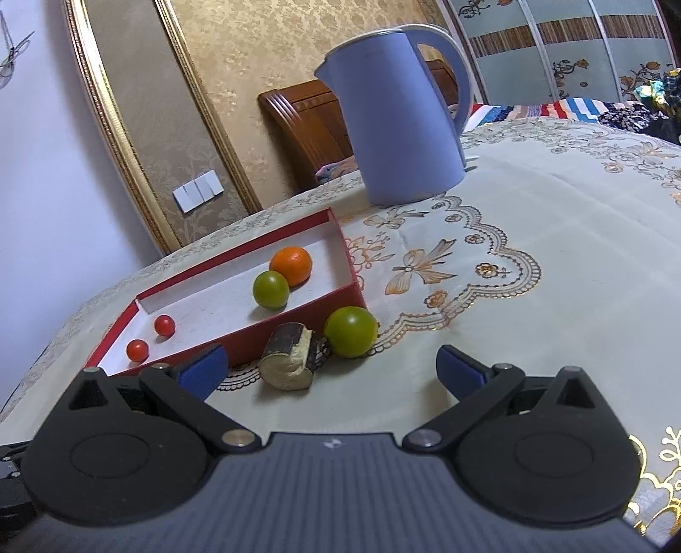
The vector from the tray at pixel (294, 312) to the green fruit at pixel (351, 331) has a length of 4.6cm.
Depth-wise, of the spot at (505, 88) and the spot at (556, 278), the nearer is the spot at (556, 278).
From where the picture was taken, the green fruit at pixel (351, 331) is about 19.2cm away.
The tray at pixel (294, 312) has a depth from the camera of 21.7cm.
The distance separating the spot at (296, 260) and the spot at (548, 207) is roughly 25.8cm.
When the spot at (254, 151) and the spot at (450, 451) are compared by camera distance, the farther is the spot at (254, 151).
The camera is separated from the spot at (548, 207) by 25.5cm.
